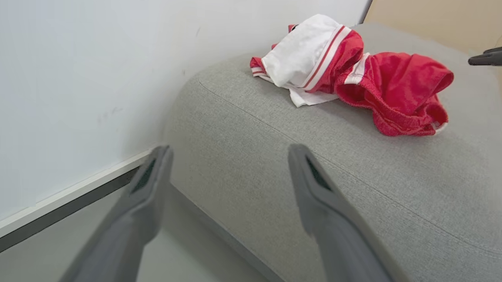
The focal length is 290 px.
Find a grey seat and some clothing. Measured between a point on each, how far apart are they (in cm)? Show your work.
Grey seat: at (428, 185), depth ≈ 35.0 cm
Clothing: at (316, 63), depth ≈ 41.7 cm
Difference in the image plane ≈ 20.5 cm
Depth difference = 41.7 − 35.0 = 6.7 cm
Distance = √(difference in the image plane² + depth difference²) = √(20.5² + 6.7²) = 21.6 cm
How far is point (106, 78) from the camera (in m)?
0.520
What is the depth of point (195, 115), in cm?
49.0
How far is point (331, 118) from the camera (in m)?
0.424
